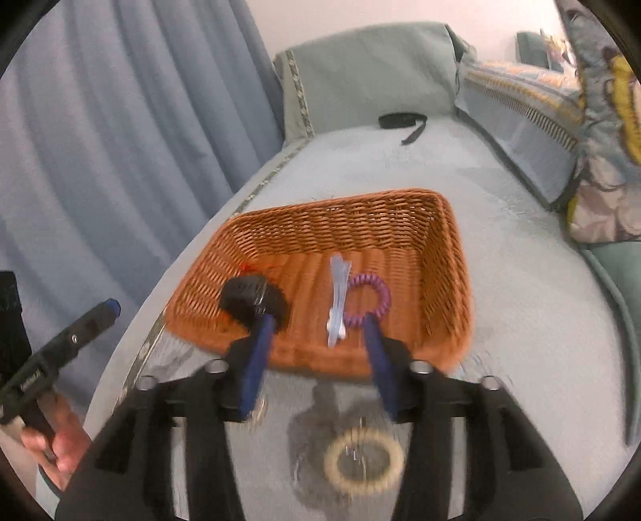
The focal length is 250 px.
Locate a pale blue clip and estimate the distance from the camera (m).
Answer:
(338, 296), 0.222 m

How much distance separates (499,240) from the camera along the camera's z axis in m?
0.249

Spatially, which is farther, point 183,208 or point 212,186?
point 212,186

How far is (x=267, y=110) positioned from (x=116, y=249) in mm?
884

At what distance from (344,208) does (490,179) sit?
1.021 ft

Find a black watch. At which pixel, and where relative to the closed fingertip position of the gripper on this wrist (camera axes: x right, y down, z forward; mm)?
(250, 300), offset (-58, -3, 67)

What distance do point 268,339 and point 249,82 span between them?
1.124 meters

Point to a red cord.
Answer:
(256, 266)

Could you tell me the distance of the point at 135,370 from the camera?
0.877 ft

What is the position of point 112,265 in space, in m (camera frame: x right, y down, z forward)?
(-0.475, 0.014, 0.418)

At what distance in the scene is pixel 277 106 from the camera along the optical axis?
101.6 centimetres

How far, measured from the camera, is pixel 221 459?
40 mm

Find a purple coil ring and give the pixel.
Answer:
(369, 298)

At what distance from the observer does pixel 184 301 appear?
25.4 centimetres

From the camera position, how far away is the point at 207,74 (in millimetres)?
578

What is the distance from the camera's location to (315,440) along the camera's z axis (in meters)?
0.158

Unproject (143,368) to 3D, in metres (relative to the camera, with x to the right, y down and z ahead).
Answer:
(-0.258, 0.159, 0.267)

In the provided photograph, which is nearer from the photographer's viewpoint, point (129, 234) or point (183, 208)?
point (129, 234)

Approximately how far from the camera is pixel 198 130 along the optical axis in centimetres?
61.0

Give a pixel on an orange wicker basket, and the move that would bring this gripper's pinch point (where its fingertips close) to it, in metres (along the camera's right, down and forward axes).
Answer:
(352, 224), offset (0.037, -0.077, 0.152)

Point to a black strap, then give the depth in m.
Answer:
(400, 122), 0.755 m

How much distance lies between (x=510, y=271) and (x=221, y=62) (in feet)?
3.499

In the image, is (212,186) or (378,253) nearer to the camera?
(378,253)
